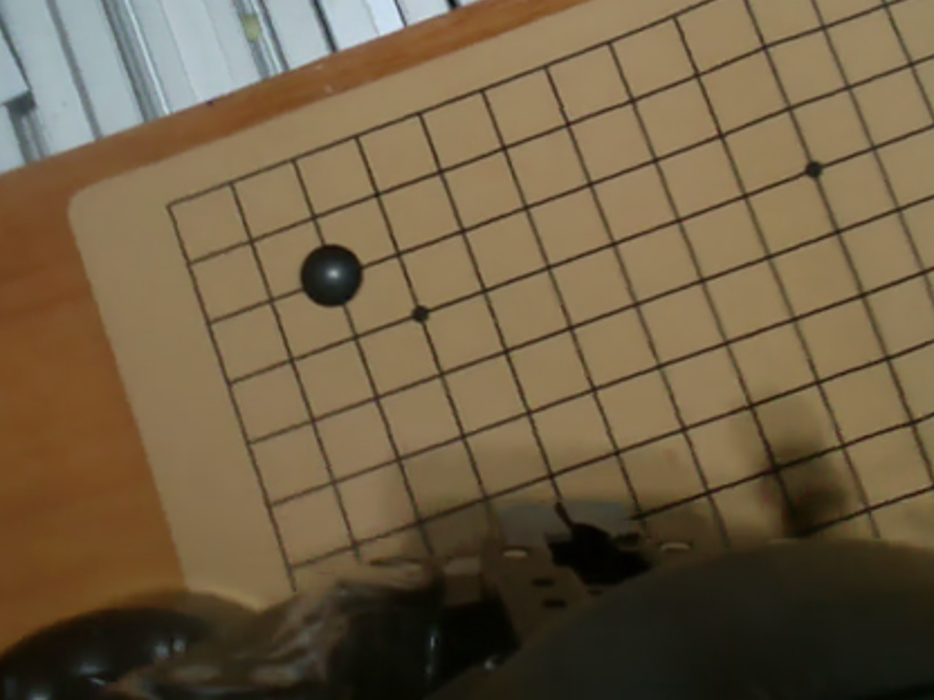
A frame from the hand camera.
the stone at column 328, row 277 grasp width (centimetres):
2
